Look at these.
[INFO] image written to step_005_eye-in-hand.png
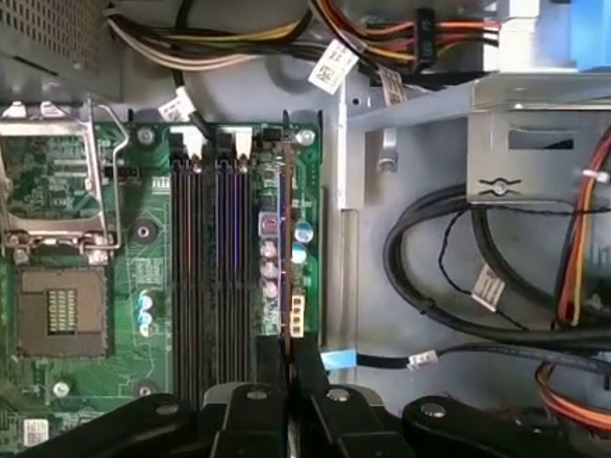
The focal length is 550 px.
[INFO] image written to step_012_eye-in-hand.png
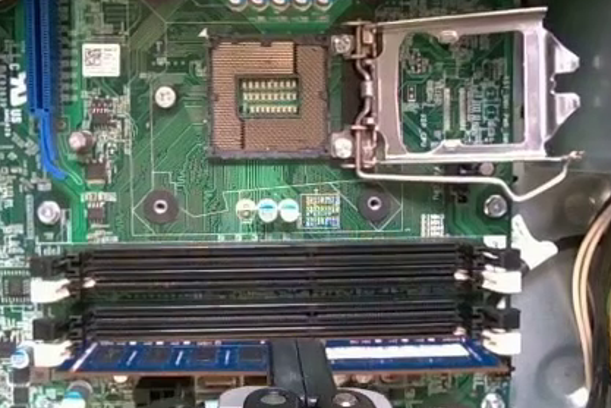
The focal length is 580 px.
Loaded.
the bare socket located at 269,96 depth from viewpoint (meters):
0.20
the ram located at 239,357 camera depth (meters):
0.19
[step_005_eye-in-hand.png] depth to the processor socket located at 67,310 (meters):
0.25
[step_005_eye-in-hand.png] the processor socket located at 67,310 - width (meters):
0.04
